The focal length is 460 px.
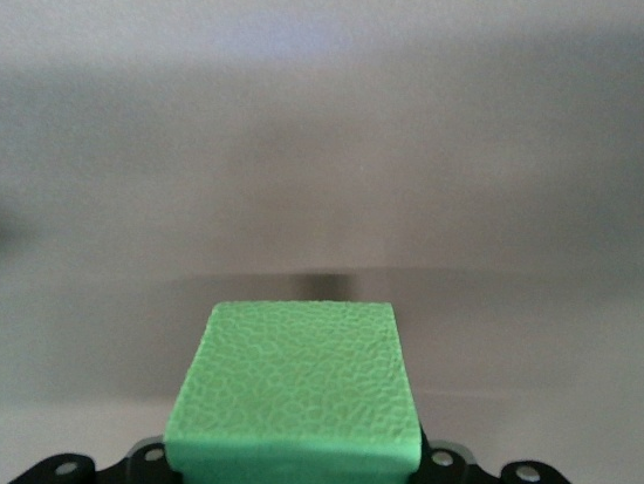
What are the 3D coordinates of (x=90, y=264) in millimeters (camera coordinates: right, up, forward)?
(-90, -9, 179)

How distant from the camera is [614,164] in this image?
157mm

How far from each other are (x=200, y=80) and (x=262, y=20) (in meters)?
0.027

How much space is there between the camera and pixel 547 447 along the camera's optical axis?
8.94 inches

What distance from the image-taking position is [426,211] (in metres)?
0.166

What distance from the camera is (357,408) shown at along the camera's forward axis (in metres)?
0.109

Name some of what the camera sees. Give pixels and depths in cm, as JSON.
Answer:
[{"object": "green block", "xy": [292, 410], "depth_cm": 10.8}]

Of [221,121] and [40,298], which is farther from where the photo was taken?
[40,298]

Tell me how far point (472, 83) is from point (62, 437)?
24.6 centimetres

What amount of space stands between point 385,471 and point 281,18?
0.128m

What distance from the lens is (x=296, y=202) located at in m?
0.165

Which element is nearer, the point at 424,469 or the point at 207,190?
the point at 424,469

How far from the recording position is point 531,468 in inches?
4.04

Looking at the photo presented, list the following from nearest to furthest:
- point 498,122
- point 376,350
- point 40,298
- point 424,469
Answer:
point 424,469 < point 376,350 < point 498,122 < point 40,298

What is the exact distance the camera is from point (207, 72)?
145mm

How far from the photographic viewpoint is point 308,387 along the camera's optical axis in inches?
4.53

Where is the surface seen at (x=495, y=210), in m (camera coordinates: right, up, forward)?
(0.064, 0.012, 0.166)

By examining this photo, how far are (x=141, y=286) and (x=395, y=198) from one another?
0.349 feet
